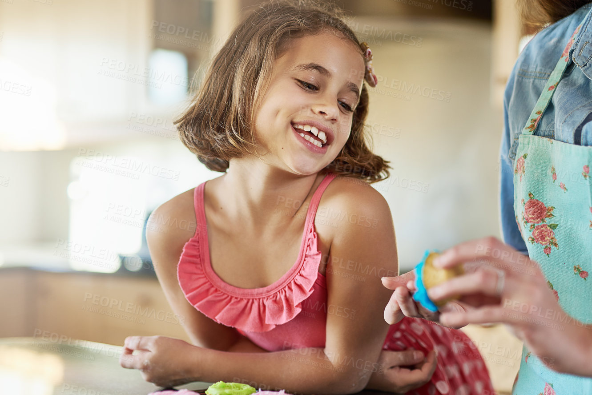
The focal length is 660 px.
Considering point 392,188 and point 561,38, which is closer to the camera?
point 561,38

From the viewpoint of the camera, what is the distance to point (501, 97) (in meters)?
2.45

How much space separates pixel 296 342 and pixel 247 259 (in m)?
0.17

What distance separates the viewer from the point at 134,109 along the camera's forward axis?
3.50 meters

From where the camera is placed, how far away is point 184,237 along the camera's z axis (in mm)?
1208

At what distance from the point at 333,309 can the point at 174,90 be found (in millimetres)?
2517

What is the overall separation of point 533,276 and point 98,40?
3.43 metres

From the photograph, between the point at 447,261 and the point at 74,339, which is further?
the point at 74,339

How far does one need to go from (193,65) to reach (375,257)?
2.55 metres

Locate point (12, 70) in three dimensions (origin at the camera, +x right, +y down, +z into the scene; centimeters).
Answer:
(-176, -78, 419)

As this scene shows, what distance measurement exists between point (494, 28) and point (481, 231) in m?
0.93

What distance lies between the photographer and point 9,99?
421 centimetres

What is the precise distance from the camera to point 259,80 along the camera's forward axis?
1.15 meters

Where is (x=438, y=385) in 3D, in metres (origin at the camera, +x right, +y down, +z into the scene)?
(0.27, 0.35, 1.21)

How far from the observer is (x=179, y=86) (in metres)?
3.36

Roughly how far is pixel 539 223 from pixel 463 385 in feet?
1.51

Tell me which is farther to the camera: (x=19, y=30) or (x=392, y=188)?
(x=19, y=30)

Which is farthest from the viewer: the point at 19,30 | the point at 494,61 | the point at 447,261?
the point at 19,30

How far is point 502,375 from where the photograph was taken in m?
2.04

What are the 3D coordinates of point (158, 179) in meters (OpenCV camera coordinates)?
(-0.82, -0.11, 3.94)

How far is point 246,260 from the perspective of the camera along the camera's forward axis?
1165mm

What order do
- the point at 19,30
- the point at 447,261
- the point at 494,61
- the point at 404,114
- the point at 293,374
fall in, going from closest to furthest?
the point at 447,261, the point at 293,374, the point at 494,61, the point at 404,114, the point at 19,30

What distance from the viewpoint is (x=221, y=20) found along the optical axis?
2.99 meters
